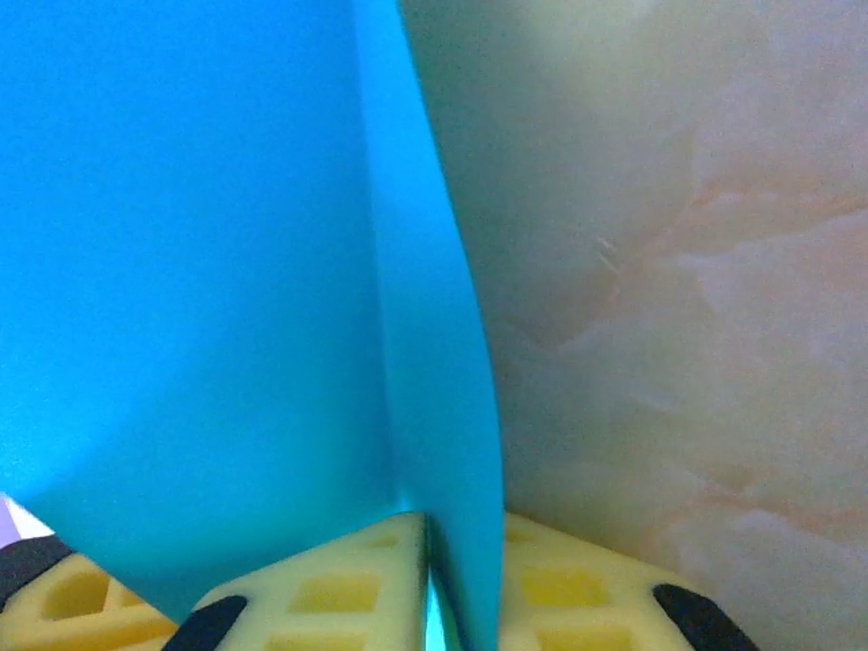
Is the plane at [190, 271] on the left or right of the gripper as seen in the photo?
left
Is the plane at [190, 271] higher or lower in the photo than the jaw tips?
higher
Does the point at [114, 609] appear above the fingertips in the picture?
no
